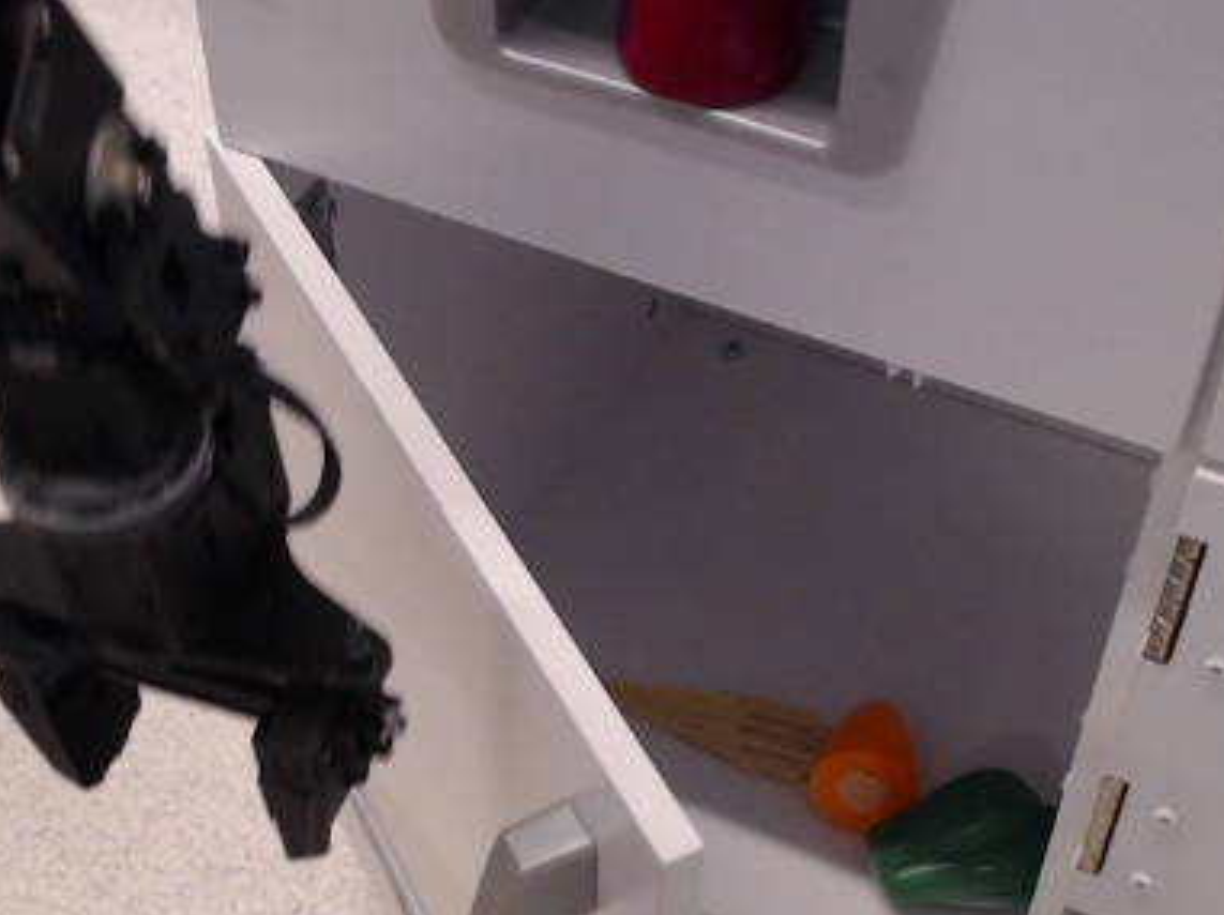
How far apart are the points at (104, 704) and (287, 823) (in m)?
0.056
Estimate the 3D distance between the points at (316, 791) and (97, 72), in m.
0.159
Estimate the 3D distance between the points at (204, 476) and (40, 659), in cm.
7.8
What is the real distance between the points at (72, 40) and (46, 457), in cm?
8.4
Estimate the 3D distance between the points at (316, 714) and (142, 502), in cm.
6.4
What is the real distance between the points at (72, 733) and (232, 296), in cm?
12.5
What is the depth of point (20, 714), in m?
0.423
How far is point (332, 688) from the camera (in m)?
0.388
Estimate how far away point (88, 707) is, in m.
0.434
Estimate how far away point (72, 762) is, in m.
0.434
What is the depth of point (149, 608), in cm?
37.4
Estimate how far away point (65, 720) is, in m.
0.426
